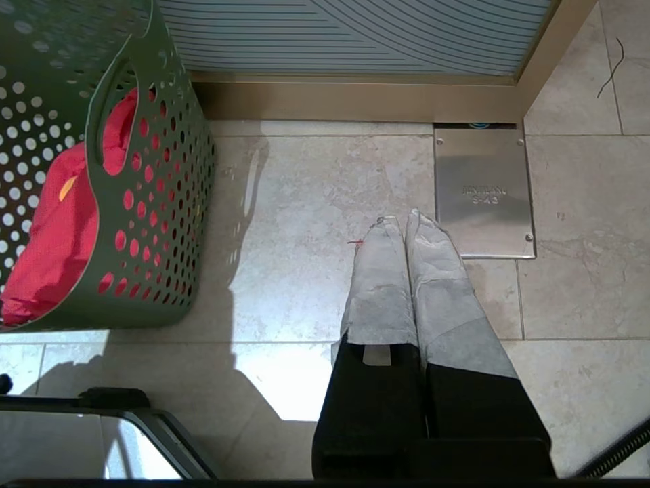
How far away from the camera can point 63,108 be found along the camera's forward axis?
27.90 inches

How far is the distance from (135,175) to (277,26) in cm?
26.9

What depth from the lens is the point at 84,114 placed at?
0.733 meters

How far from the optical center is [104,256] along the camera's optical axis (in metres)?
0.414

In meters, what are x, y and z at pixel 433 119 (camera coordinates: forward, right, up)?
(0.734, 0.189, 0.215)

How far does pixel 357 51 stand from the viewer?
601 millimetres

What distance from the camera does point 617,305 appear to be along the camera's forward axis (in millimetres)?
645

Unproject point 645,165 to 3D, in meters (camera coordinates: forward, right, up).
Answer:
(0.698, 0.558, 0.137)

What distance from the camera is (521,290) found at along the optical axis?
67.0 cm

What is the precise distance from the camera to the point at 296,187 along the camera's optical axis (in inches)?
29.17

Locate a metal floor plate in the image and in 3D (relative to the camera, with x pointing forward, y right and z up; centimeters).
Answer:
(484, 193), at (71.1, 27.0, 8.6)

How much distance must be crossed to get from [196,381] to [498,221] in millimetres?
543

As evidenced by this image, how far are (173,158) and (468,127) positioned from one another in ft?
1.588

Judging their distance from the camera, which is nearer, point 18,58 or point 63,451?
point 63,451

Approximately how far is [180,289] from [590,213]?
65.6 cm

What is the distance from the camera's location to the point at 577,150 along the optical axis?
0.714 metres

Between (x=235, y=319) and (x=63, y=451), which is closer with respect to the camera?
(x=63, y=451)
